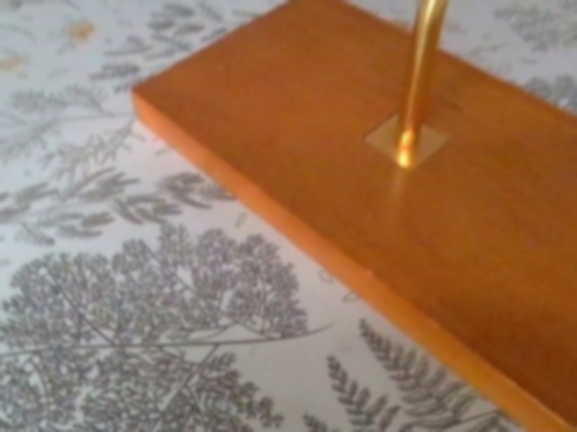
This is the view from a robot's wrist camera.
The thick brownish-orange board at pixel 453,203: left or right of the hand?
Right.
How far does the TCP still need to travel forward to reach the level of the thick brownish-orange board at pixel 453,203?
13.1 centimetres.
